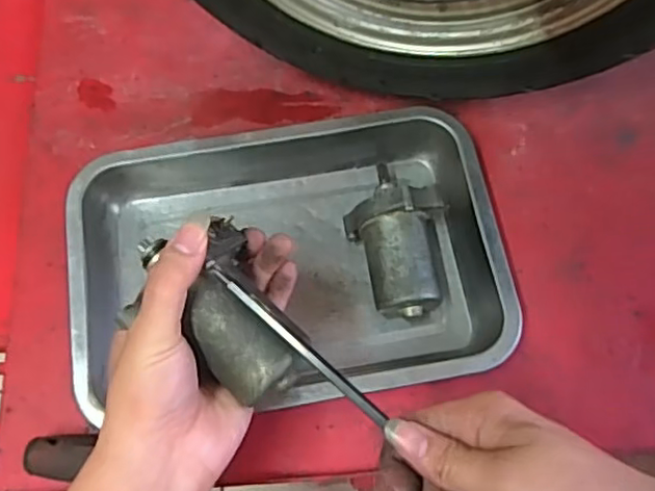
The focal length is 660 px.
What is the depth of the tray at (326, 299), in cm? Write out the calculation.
Edges: (69, 302), (503, 239)
Actual size: about 33.1 cm
Size in the image = sqrt((503 - 69)^2 + (302 - 239)^2) = 439 px
Distance = focal length * actual size / size in the image = 660 * 33.1 / 439 = 49.8 cm
